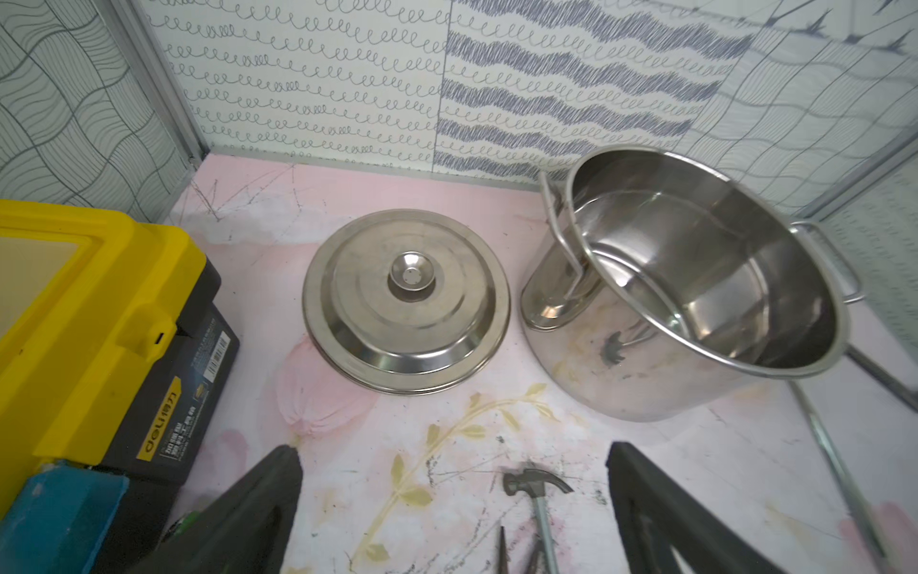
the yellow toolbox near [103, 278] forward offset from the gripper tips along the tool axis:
4.2 in.
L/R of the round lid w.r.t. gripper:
Left.
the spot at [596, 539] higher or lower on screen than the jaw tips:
Lower.
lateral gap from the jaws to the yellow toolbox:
Left 8.1 in.
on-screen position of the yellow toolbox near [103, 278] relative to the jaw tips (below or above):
Above.
